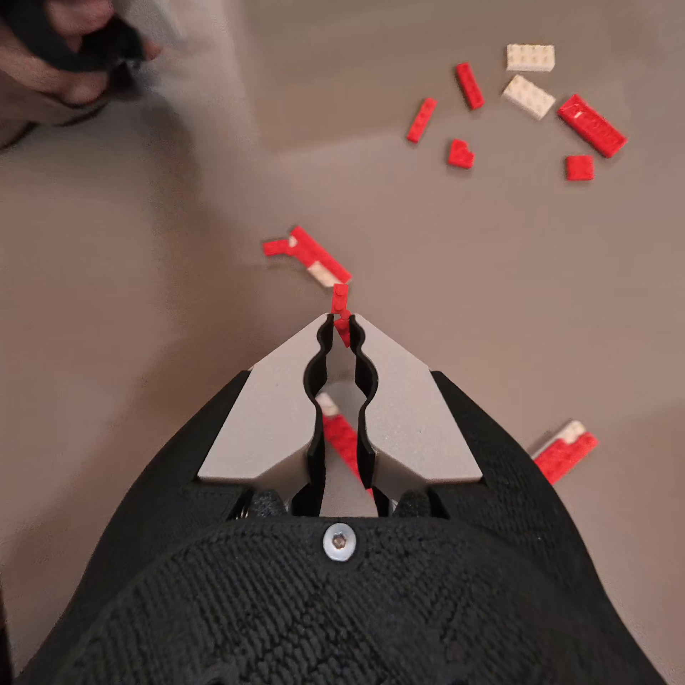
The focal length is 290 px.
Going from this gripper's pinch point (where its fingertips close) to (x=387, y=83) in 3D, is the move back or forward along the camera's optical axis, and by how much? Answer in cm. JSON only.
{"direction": "forward", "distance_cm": 4.8}

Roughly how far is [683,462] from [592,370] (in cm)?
7.9

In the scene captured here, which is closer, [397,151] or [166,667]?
[166,667]

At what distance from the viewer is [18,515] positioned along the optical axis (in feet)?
0.565

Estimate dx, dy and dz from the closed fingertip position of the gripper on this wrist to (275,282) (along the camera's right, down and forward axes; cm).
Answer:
(-4.4, -2.6, 3.5)

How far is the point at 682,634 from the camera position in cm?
17.2

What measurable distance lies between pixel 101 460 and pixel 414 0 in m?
0.378

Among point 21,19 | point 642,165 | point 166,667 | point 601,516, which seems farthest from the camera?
point 642,165

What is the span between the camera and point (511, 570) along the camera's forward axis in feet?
0.153

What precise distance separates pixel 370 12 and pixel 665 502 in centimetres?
38.3

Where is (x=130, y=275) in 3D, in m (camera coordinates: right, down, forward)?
(-0.138, -0.043, 0.187)

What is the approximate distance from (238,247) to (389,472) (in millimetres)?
173

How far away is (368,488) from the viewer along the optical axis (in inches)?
6.74

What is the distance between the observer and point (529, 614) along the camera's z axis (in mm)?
42

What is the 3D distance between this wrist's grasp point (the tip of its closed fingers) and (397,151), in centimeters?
13.1

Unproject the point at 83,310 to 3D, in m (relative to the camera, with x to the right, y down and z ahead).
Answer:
(-0.166, -0.020, 0.184)

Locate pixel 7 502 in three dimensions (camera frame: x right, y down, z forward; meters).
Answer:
(-0.201, 0.096, 0.173)

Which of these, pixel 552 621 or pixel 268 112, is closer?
pixel 552 621

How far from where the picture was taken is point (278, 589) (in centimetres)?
4.5

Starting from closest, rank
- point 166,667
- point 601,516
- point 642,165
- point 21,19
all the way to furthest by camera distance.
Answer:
point 166,667
point 21,19
point 601,516
point 642,165

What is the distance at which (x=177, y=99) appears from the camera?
198mm

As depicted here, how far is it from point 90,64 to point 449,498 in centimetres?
22.0

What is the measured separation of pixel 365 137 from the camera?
198 mm

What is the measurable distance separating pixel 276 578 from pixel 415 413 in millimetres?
49

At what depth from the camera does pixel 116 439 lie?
0.177m

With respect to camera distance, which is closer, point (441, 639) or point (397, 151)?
point (441, 639)

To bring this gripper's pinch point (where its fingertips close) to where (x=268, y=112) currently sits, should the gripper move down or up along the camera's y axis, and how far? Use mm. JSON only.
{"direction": "up", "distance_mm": 145}
